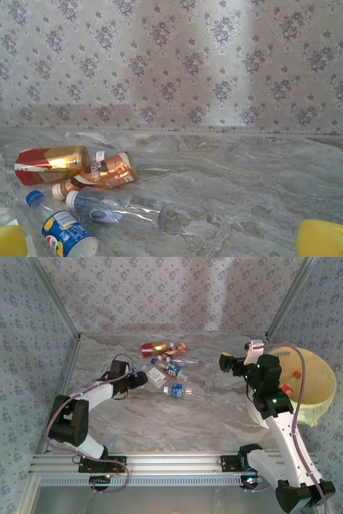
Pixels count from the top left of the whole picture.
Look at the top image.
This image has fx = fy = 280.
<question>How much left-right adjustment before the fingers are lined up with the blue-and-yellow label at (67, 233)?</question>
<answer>Probably 13.9 cm left.</answer>
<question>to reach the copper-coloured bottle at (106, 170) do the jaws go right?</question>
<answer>no</answer>
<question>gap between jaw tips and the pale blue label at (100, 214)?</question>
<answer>About 41.4 cm straight-line.</answer>
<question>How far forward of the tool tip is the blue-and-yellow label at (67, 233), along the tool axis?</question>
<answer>24.6 cm more.</answer>
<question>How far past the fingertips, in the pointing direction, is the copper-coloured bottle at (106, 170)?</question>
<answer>36.4 cm.</answer>
